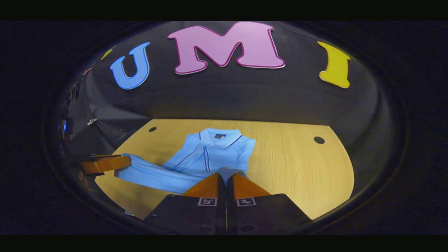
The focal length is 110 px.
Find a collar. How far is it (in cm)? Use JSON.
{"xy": [229, 139], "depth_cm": 43.4}
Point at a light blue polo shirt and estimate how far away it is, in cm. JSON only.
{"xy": [215, 149], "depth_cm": 40.1}
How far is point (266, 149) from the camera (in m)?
0.38
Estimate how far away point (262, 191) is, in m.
0.09
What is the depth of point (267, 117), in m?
0.47
